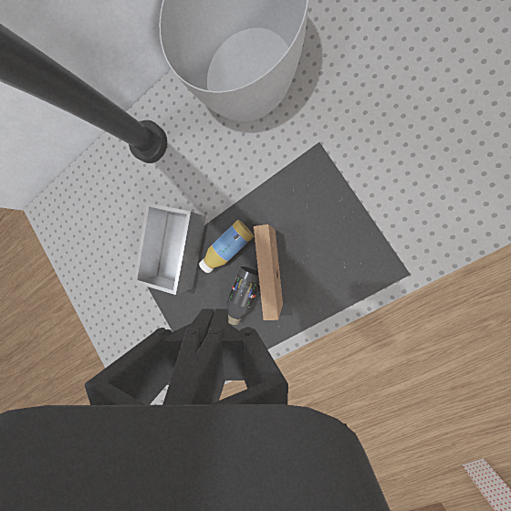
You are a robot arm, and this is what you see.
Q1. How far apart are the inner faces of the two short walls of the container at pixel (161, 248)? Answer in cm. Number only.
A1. 15

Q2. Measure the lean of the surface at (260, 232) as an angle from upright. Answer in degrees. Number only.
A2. 90

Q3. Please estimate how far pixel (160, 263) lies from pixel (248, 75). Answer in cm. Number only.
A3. 45

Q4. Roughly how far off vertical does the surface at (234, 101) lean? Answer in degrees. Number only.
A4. 5

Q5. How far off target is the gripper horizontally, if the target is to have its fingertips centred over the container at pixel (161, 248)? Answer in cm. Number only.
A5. 23

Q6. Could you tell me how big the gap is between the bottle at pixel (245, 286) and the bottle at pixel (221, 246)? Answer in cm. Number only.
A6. 3

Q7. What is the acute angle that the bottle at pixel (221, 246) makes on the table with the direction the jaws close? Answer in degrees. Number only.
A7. 41

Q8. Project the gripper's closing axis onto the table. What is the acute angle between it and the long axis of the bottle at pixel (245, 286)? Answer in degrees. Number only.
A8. 67

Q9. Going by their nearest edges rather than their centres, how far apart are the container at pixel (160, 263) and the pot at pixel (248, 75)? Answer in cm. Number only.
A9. 19

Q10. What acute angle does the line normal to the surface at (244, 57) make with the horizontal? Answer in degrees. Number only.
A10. 90

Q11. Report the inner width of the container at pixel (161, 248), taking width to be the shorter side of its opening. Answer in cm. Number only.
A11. 9

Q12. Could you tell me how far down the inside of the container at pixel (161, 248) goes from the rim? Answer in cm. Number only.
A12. 6

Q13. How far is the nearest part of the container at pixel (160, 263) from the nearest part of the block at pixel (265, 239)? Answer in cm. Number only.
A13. 14

